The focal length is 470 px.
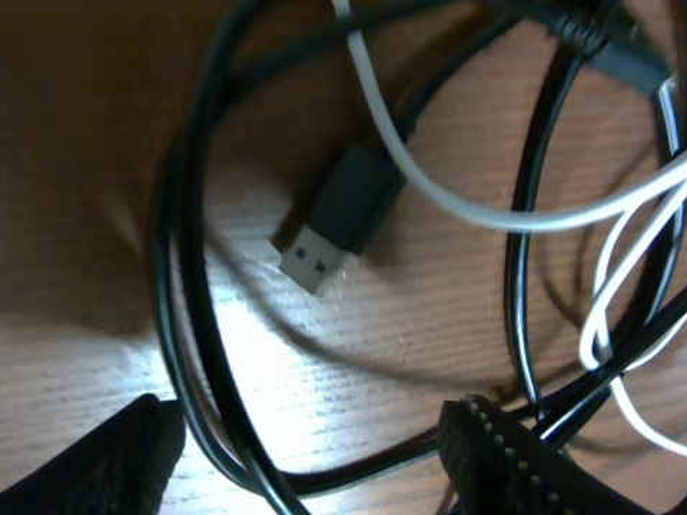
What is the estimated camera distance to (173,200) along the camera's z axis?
0.097 m

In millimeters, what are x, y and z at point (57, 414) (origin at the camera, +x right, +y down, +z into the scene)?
(-68, 38, 106)

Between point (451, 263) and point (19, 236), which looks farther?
point (451, 263)

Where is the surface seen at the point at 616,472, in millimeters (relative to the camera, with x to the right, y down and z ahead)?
(111, 88, 195)

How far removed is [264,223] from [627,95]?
10.2 cm

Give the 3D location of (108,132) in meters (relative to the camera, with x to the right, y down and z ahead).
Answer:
(-0.047, -0.025, 0.089)

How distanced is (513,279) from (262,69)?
0.089m

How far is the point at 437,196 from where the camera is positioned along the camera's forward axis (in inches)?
4.49

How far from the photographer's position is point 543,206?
0.131 meters

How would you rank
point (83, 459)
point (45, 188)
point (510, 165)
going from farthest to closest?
point (510, 165), point (45, 188), point (83, 459)

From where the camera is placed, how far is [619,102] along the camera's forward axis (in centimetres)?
12.7

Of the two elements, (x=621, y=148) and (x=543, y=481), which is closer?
(x=543, y=481)

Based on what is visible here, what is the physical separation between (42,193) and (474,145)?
98mm

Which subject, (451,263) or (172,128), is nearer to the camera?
(172,128)

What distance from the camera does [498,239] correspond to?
131 millimetres

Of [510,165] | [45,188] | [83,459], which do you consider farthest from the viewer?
[510,165]

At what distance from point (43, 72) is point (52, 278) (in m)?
0.041

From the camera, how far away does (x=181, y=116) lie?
92 millimetres

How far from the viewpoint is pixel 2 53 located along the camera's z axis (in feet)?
0.258

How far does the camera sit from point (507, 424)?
0.268 ft

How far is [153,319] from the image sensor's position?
10.6 centimetres

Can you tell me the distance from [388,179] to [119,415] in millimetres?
73

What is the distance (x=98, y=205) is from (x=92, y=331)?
0.098 feet
